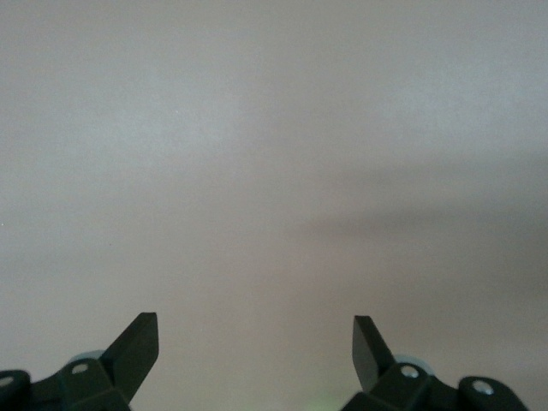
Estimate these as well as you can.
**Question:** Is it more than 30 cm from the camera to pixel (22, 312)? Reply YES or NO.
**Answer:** YES

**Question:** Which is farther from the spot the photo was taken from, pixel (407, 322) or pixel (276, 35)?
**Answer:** The farther one is pixel (407, 322).

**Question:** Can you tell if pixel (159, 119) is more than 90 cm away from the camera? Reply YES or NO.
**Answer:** NO

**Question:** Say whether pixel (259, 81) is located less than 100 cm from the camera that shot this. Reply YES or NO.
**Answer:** YES

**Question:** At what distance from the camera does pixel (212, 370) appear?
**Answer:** It's roughly 64.0 cm from the lens.

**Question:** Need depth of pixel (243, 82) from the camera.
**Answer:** Somewhere near 54.9 cm.

